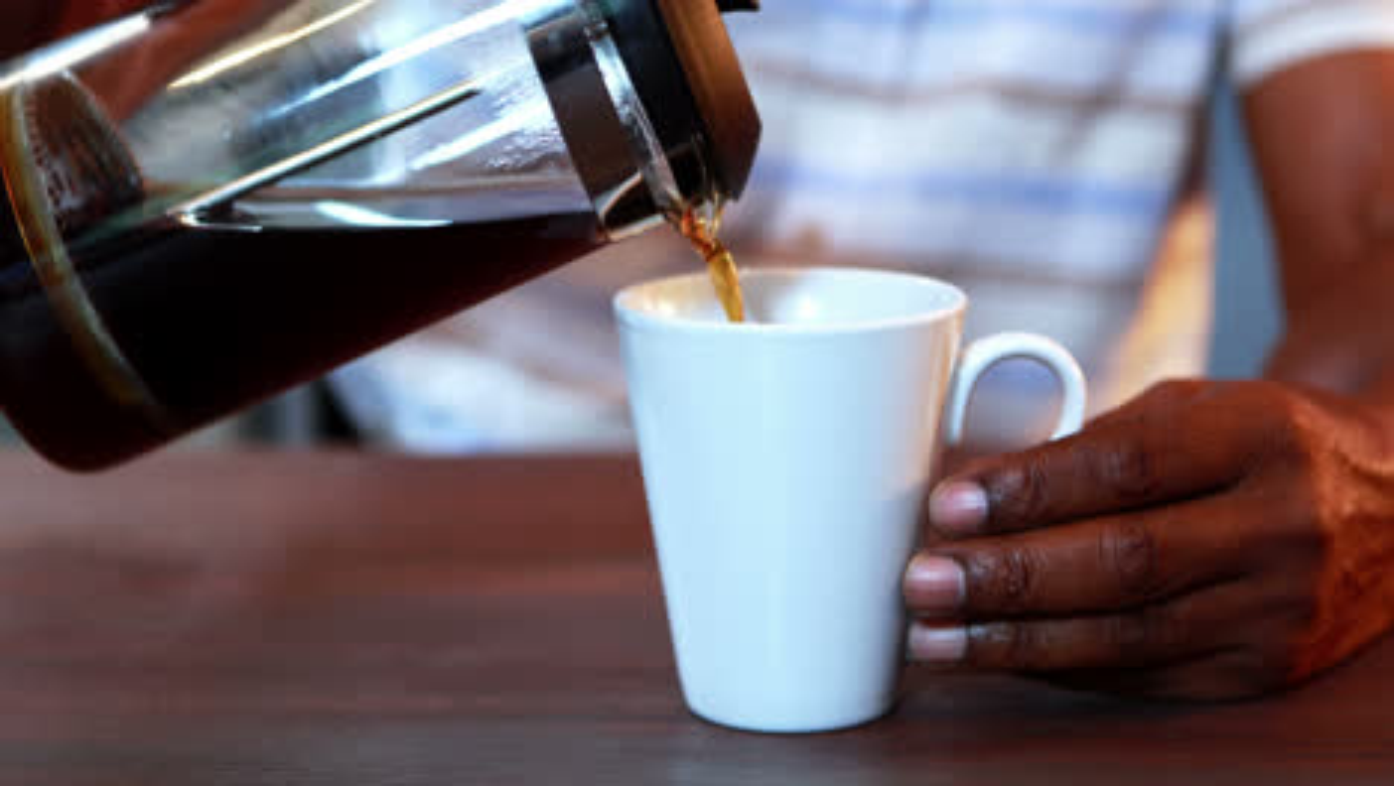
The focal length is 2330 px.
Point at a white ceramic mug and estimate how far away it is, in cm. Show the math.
Pixel: (799, 477)
Endpoints: (752, 727), (835, 269)
Apparent size = sqrt((835 - 752)**2 + (727 - 269)**2) = 465 px
True size ~ 11.4 cm
Depth = focal length * true size / apparent size = 2330 * 11.4 / 465 = 57.1 cm
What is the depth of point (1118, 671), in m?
0.594
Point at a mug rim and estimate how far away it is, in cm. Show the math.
Pixel: (787, 328)
Endpoints: (615, 311), (966, 302)
Apparent size = sqrt((966 - 615)**2 + (311 - 302)**2) = 351 px
True size ~ 8.8 cm
Depth = focal length * true size / apparent size = 2330 * 8.8 / 351 = 58.4 cm
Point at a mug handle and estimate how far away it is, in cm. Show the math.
Pixel: (1017, 352)
Endpoints: (954, 379), (1082, 376)
Apparent size = sqrt((1082 - 954)**2 + (379 - 376)**2) = 128 px
True size ~ 3.2 cm
Depth = focal length * true size / apparent size = 2330 * 3.2 / 128 = 58.2 cm
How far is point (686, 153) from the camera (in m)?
0.539
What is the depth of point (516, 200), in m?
0.566
